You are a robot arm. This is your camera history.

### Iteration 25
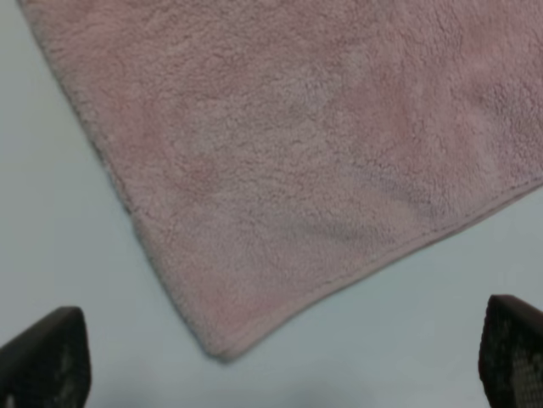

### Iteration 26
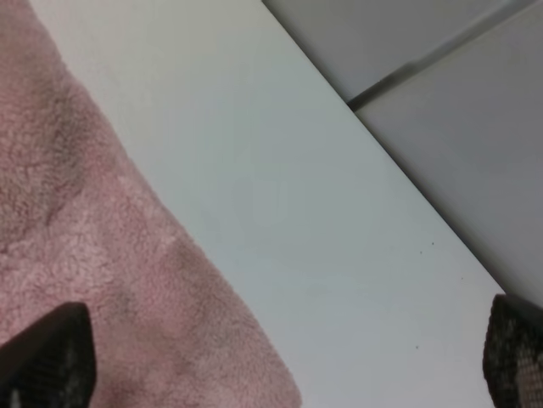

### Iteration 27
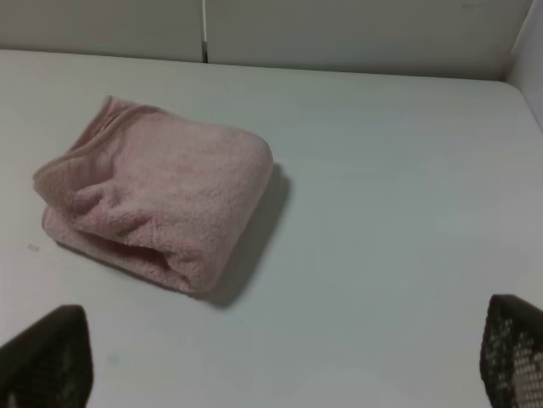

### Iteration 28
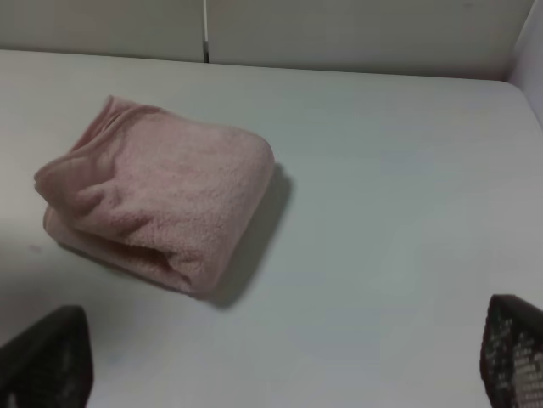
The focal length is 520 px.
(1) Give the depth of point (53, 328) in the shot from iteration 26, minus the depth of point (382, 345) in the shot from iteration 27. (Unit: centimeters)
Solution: -29.7 cm.
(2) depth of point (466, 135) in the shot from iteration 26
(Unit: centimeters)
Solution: 23.5 cm.
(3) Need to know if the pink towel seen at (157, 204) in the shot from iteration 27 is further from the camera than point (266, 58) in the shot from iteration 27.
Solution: No.
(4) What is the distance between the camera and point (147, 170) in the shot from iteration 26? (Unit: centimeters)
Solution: 21.8 cm.
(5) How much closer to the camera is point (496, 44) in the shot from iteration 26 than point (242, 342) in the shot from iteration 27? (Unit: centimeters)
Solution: 19.8 cm.
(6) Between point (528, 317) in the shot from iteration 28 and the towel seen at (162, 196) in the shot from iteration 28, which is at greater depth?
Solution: The towel seen at (162, 196) in the shot from iteration 28.
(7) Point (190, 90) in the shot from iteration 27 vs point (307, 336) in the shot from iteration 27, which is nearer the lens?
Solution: Point (307, 336) in the shot from iteration 27.
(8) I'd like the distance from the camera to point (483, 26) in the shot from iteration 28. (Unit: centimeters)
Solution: 64.2 cm.
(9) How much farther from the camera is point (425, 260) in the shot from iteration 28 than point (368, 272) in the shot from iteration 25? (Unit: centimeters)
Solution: 20.6 cm.
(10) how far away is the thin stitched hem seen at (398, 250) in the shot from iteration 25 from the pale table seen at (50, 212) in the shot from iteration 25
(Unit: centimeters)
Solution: 16.4 cm.
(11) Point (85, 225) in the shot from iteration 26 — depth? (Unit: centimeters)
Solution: 19.0 cm.
